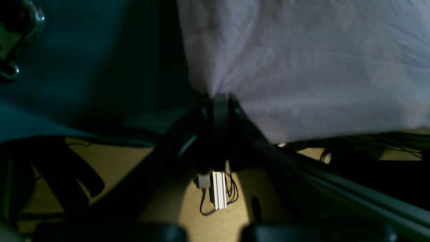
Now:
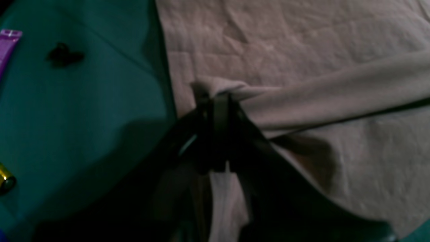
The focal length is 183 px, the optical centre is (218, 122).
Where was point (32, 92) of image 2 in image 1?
out of view
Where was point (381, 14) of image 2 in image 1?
out of view
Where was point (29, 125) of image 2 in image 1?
out of view
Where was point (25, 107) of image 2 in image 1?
out of view
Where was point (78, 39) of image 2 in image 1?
out of view
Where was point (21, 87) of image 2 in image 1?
out of view
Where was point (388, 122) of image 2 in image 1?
out of view
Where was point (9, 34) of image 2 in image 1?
out of view
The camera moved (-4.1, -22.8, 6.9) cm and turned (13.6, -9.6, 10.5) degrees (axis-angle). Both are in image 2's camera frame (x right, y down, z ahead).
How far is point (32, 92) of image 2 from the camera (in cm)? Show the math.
Same point in image 1: out of view, so can't triangulate
Depth ~ 13.8 cm
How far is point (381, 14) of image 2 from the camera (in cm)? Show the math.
Same point in image 1: out of view, so can't triangulate
Depth ~ 16.0 cm
